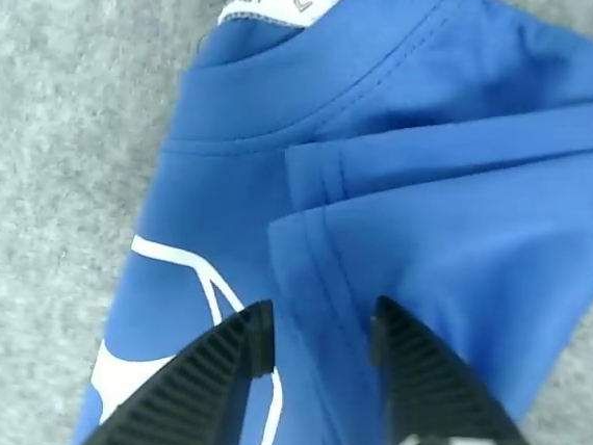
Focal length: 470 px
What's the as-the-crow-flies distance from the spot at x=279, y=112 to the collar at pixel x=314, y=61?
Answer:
1.6 cm.
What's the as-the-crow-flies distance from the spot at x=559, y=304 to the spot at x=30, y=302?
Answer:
17.1 cm.
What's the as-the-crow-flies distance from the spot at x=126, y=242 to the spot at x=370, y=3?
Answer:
10.8 cm.
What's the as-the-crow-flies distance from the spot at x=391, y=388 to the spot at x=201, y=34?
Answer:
11.9 cm.
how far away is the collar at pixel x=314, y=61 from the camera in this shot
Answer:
12.7 cm.
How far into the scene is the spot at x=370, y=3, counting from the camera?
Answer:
12.6 cm.
